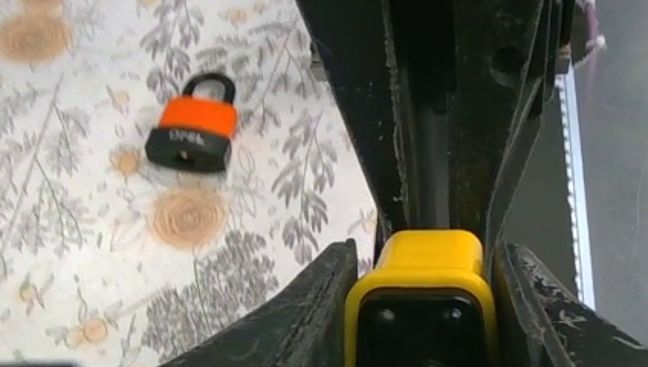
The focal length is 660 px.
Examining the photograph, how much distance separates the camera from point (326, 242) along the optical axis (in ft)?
1.286

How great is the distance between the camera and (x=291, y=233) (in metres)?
0.394

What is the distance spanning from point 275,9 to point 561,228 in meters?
0.255

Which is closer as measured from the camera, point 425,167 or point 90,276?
point 425,167

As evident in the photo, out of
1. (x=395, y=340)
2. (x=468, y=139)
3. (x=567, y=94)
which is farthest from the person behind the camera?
(x=567, y=94)

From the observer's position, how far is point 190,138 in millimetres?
397

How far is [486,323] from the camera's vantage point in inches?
4.62

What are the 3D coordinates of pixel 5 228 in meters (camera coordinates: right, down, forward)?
(-0.171, 0.025, 0.394)

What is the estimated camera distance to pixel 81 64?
455 millimetres

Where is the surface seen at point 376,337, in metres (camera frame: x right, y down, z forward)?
(0.010, 0.028, 0.120)

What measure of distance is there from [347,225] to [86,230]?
0.476 feet

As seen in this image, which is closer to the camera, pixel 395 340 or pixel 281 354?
pixel 281 354

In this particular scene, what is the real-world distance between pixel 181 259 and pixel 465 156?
0.875ft

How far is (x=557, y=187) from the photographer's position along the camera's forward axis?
0.410m

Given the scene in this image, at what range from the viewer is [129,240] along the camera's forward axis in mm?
391

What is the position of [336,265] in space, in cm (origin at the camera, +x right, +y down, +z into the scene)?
(0.3, 1.5, 12.4)

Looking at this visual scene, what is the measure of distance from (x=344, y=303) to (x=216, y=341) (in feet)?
0.095

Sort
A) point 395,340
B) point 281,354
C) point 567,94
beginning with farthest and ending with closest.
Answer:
point 567,94 → point 395,340 → point 281,354

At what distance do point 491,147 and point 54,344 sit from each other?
0.290 meters

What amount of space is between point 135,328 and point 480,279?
28.1 centimetres

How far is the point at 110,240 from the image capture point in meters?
0.391

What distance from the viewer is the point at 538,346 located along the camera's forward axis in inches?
3.42

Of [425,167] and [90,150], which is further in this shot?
[90,150]
